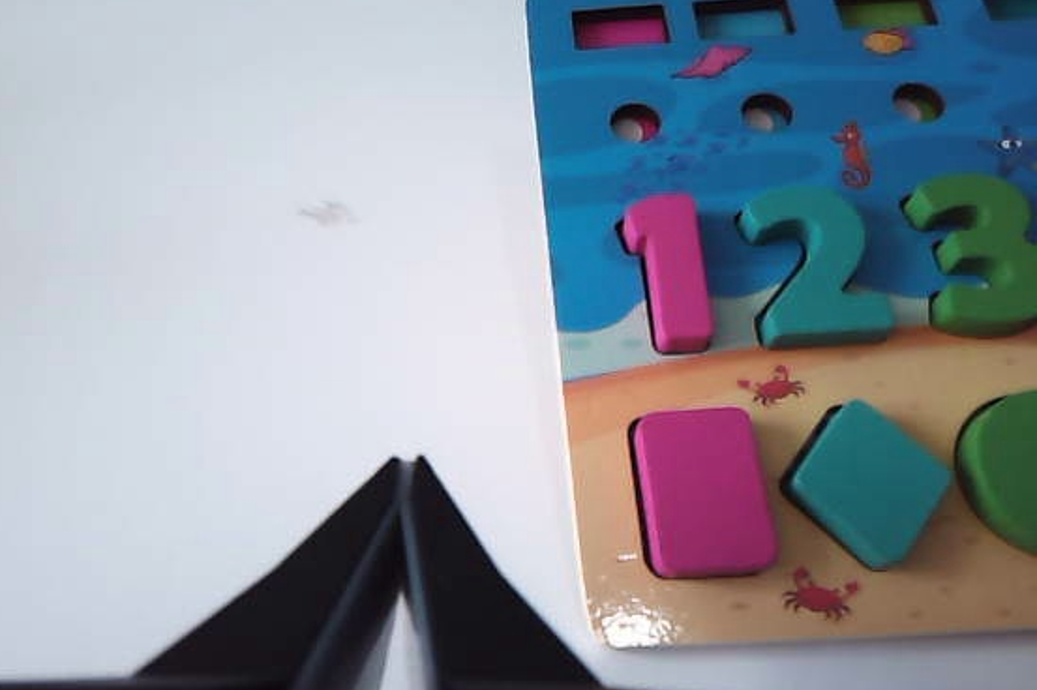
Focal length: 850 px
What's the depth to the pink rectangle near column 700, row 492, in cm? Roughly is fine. 18
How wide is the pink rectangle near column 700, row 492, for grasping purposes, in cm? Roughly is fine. 3
